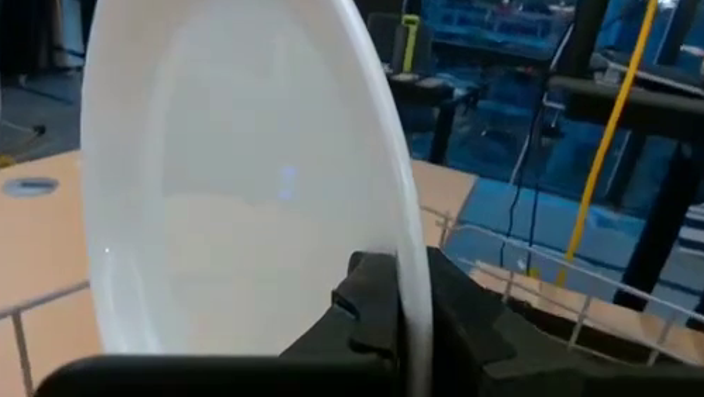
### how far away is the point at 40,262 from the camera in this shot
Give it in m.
approx. 0.553m

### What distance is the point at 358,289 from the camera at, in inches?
approx. 3.1in

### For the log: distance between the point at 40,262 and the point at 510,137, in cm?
approx. 305.6cm

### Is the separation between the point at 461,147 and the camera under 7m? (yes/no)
yes

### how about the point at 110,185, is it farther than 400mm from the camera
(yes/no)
no

